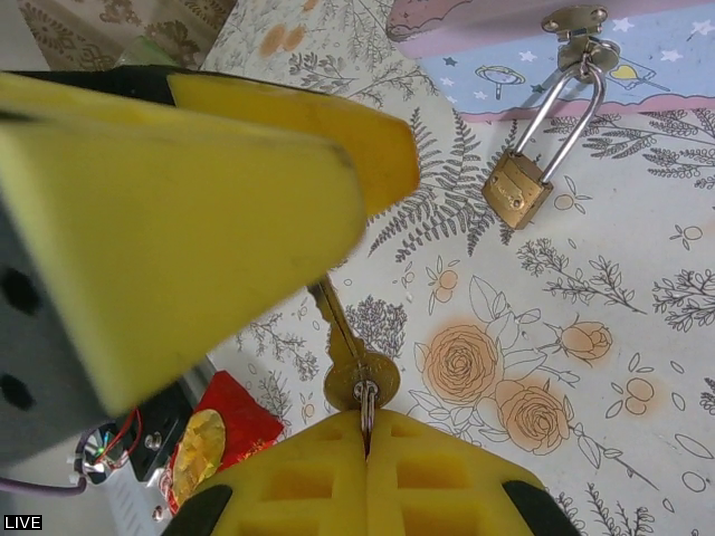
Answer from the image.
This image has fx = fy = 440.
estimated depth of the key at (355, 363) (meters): 0.091
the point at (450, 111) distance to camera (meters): 0.265
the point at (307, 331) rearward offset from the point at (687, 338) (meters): 0.124
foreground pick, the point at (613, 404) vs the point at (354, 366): point at (354, 366)
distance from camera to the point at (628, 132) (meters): 0.195
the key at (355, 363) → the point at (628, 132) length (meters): 0.180
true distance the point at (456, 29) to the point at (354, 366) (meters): 0.156
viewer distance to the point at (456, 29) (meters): 0.181
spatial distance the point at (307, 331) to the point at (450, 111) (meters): 0.164
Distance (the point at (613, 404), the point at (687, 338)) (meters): 0.036
